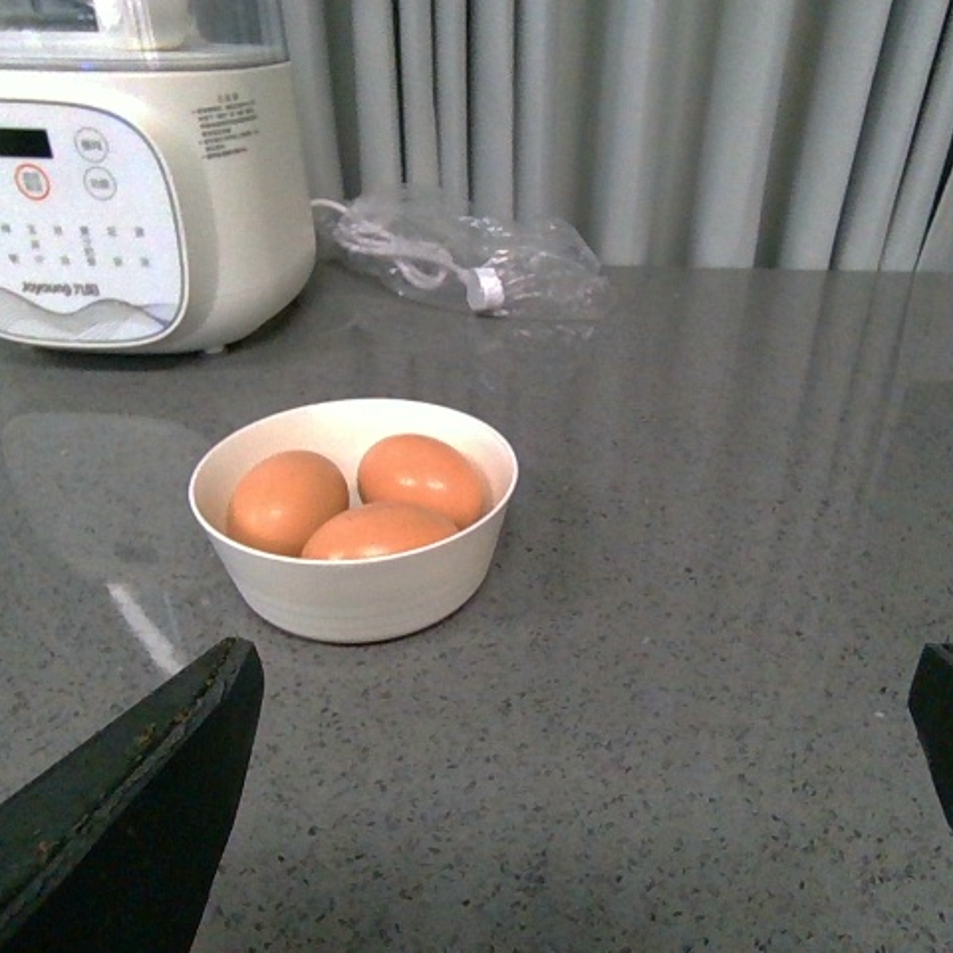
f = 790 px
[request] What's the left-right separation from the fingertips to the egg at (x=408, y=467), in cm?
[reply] Compared with the fingertips, the egg at (x=408, y=467) sits off to the side by 4.7cm left.
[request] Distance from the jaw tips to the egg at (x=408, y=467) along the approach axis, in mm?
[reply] Measured along the approach axis, the fingertips are short of the egg at (x=408, y=467) by 193mm.
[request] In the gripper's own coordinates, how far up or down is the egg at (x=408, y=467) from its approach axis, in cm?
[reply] The up/down move of the end effector in its own frame that lines it up with the egg at (x=408, y=467) is 7.7cm down.
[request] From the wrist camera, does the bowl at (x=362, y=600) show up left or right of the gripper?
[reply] To line up with the bowl at (x=362, y=600), the gripper must shift left.
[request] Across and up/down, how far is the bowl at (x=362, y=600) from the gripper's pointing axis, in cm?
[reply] To center the bowl at (x=362, y=600) on the tool axis, the gripper moves 5.5cm left and 9.0cm down.
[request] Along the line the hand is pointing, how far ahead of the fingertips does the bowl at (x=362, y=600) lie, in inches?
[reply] The forward distance from the fingertips along the gripper's axis to the bowl at (x=362, y=600) is 5.0in.
